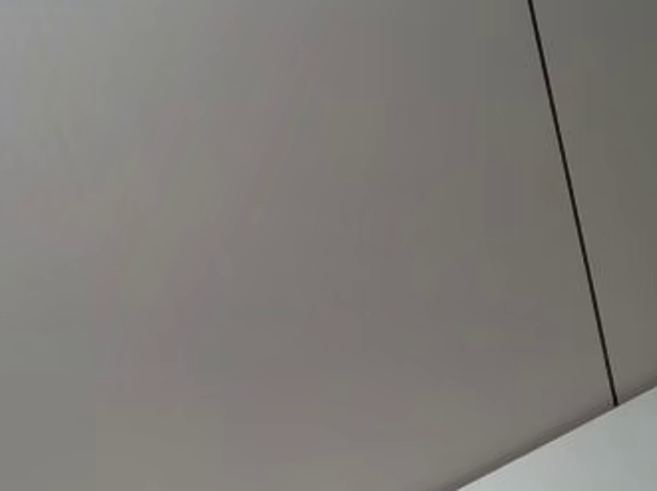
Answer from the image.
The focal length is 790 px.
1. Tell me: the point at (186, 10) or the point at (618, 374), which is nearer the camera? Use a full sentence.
Between the point at (186, 10) and the point at (618, 374), the one closer to the camera is the point at (186, 10).
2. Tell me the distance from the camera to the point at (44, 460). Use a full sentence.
Measured from the camera, the point at (44, 460) is 502 millimetres away.
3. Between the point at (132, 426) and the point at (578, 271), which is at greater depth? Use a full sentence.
When the point at (132, 426) and the point at (578, 271) are compared by camera distance, the farther is the point at (578, 271).
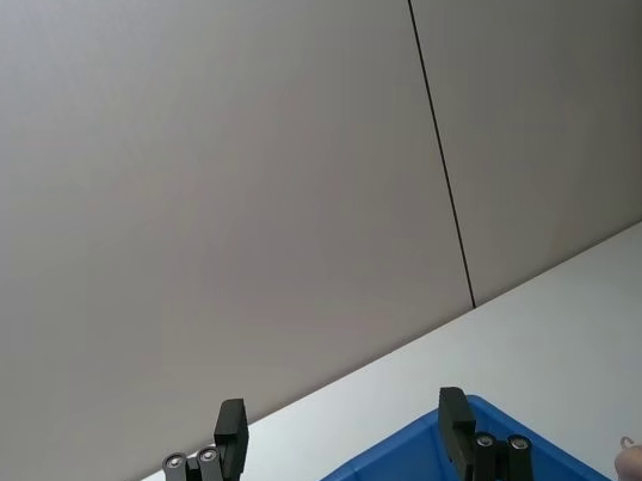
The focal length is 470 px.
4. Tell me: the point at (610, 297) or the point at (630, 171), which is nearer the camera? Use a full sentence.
Between the point at (610, 297) and the point at (630, 171), the one closer to the camera is the point at (610, 297).
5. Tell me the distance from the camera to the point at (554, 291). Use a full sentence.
Measured from the camera, the point at (554, 291) is 664 millimetres away.
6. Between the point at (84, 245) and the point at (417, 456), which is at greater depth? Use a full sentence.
When the point at (84, 245) and the point at (417, 456) are compared by camera distance, the farther is the point at (84, 245).
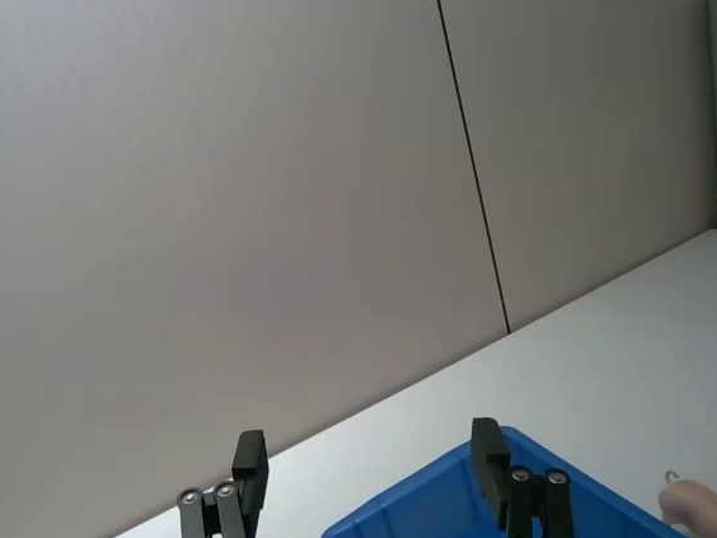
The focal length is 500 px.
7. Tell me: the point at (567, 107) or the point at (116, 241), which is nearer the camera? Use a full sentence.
Between the point at (567, 107) and the point at (116, 241), the one closer to the camera is the point at (116, 241).
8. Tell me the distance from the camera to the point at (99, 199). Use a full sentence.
Measured from the camera, the point at (99, 199) is 458 millimetres away.
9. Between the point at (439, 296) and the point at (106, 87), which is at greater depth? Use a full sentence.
When the point at (439, 296) and the point at (106, 87) are compared by camera distance, the farther is the point at (439, 296).
